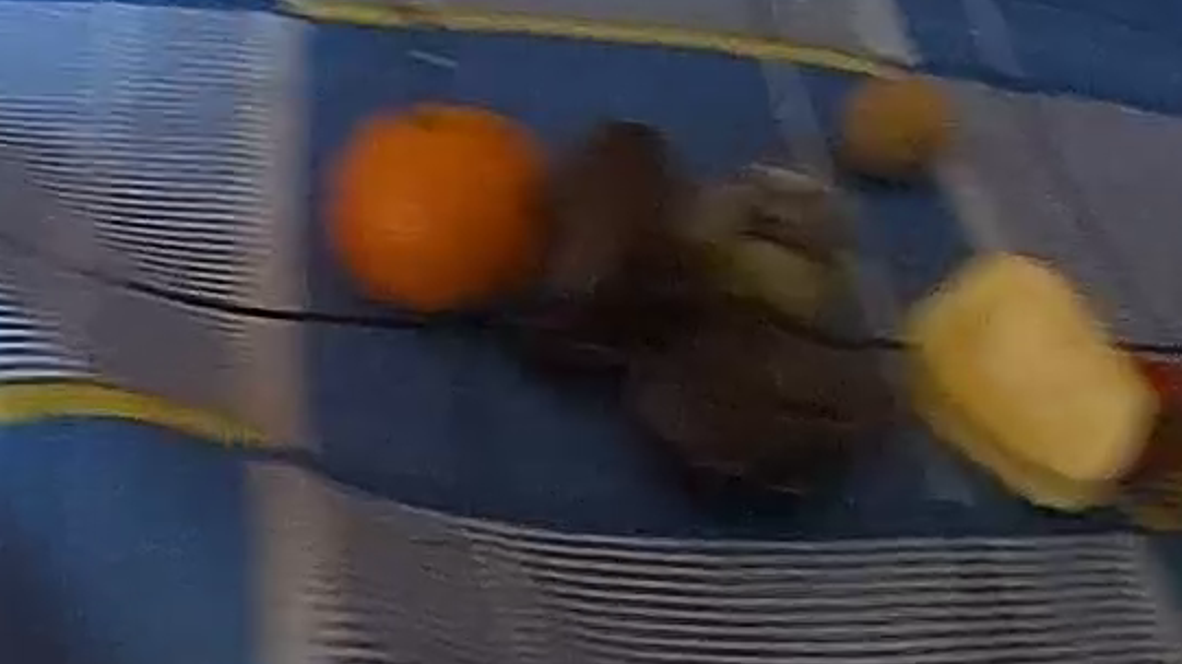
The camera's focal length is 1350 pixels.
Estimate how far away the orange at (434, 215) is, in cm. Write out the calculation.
Actual span ≈ 4.1 cm
Endpoints: (434, 103), (434, 313)
Apparent span = 313 - 103 = 210 px
Distance = focal length × actual span / apparent span = 1350 × 4.1 / 210 = 26.4 cm
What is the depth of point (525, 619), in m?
0.219
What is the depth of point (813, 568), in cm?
23.9
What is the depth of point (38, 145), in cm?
28.3
